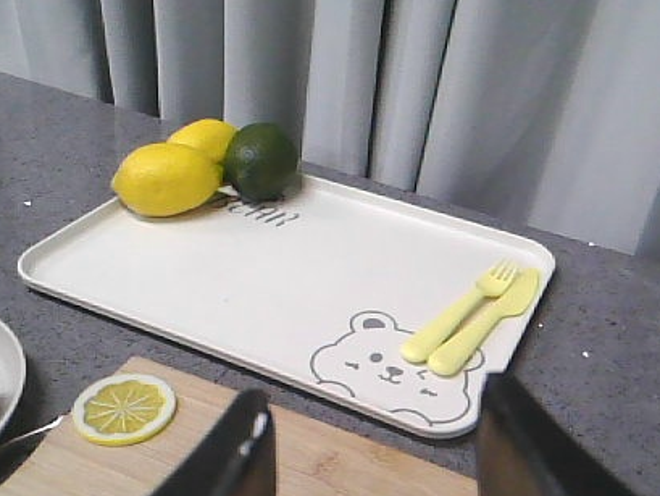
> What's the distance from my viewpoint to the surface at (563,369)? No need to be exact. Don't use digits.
Fifty-seven centimetres
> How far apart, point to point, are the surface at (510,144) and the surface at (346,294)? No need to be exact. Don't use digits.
Twenty-six centimetres
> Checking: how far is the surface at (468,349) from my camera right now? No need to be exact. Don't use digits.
Fifty-seven centimetres
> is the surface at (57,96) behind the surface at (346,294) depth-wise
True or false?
True
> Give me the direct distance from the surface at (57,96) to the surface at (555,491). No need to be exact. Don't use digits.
Ninety-three centimetres
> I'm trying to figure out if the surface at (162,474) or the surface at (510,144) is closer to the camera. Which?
The surface at (162,474)
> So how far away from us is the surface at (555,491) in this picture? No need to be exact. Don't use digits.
Eight centimetres
